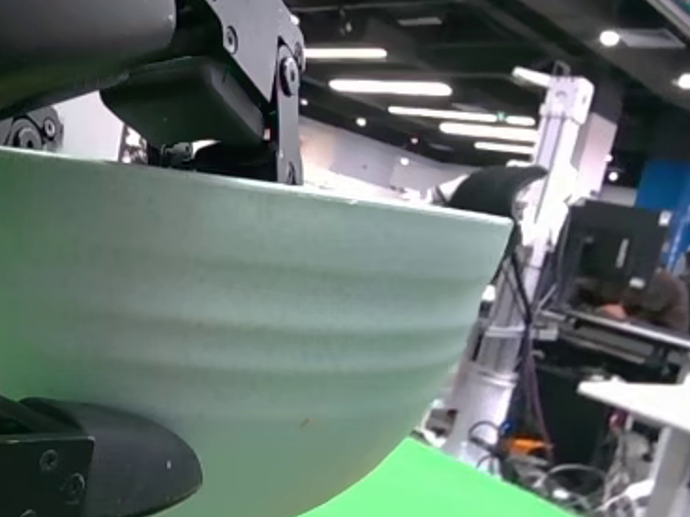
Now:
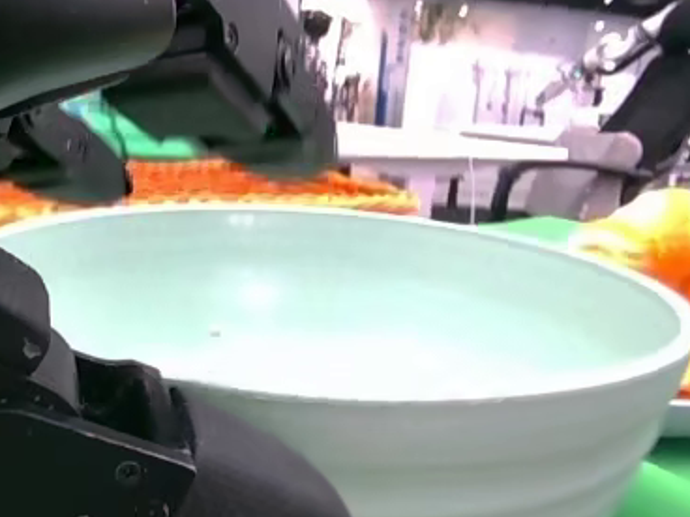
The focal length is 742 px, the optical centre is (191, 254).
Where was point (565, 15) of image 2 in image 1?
[377, 147]
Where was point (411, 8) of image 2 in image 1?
hidden
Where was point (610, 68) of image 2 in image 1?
hidden
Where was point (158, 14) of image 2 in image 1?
on the gripper
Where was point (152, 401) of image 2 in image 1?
on the gripper
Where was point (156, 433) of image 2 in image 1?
on the gripper
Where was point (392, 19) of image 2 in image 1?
hidden
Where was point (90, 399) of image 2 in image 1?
on the gripper
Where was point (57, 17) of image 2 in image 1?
on the gripper
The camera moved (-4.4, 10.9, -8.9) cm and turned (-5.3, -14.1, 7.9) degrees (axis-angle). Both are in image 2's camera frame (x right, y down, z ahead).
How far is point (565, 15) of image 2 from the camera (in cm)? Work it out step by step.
Same point in image 1: (377, 147)
Lens distortion: small
With the camera's turn undone = (377, 147) rotated by (5.3, 14.1, -7.9) degrees = (570, 20)
Shift in x = 570 - 565 = 5 px, too small to triangulate
Estimated depth ≈ 559.1 cm
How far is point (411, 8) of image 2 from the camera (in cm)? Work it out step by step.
Same point in image 1: hidden, so can't triangulate
Estimated depth ≈ 579.8 cm
